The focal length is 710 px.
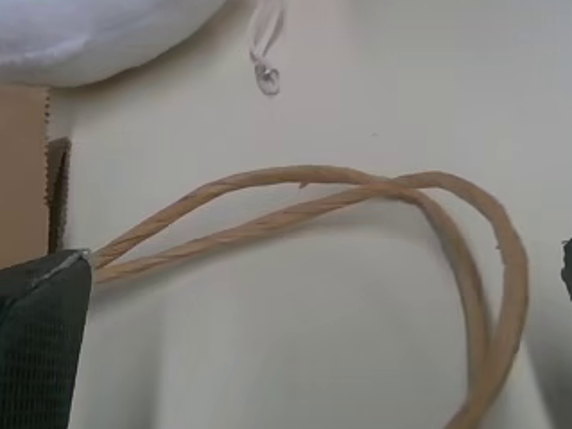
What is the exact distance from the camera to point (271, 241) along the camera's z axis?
0.533ft

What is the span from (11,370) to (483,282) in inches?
3.71

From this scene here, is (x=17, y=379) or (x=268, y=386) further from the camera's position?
(x=268, y=386)

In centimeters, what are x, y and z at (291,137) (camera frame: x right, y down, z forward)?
(0.2, -2.0, 18.2)

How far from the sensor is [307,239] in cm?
15.9

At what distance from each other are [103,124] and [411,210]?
10.2 centimetres

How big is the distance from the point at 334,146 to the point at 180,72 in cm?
6.6

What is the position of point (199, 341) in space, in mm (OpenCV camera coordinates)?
(-18, 27, 152)

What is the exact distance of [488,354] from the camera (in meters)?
0.128

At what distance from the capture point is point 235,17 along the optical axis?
225 millimetres

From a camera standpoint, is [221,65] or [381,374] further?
[221,65]

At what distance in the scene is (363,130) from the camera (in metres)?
0.174

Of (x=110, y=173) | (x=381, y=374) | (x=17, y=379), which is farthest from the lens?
(x=110, y=173)

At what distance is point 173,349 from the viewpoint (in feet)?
0.501

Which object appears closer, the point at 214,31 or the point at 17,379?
the point at 17,379

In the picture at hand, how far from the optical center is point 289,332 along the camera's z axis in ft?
0.481

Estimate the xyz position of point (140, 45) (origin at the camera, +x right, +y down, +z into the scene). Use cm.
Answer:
(-4.2, -4.9, 20.3)

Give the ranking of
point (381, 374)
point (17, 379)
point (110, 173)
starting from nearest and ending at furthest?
1. point (17, 379)
2. point (381, 374)
3. point (110, 173)

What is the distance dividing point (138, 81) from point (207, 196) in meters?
0.065

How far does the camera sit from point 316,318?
5.76 inches

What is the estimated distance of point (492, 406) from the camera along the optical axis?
123 mm

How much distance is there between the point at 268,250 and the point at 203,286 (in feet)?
0.055

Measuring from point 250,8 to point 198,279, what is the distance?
103 millimetres
